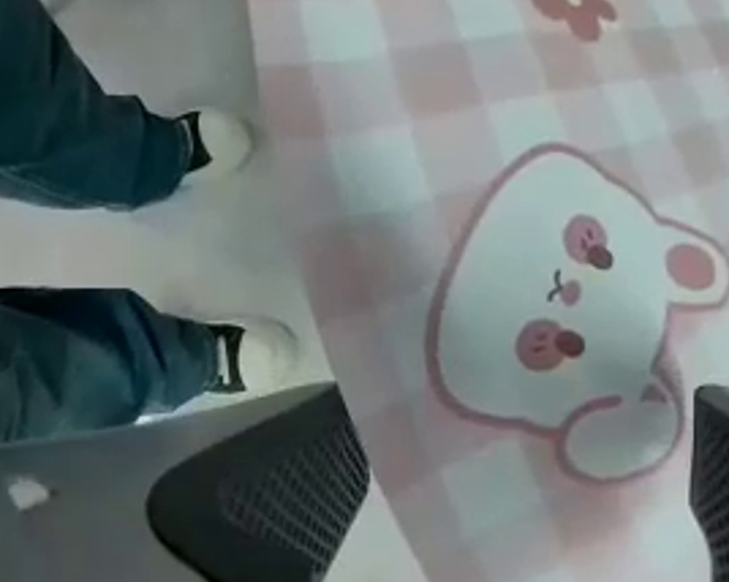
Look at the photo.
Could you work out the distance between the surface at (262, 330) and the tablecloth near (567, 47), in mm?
About 710 mm
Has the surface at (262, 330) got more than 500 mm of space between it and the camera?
Yes
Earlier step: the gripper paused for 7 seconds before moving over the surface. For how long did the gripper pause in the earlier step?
7 seconds
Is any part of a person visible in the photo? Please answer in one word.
Yes
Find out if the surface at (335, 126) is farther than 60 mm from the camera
Yes
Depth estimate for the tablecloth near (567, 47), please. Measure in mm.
About 97 mm
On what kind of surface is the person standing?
A light-coloured, plain floor
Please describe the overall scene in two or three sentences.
The view looks down on a pink and white checked covering printed with a white cartoon animal. To the left, a person in dark blue trousers and pale shoes is standing on a light floor. Black, ribbed gripper parts are visible near the lower edge and at the right.
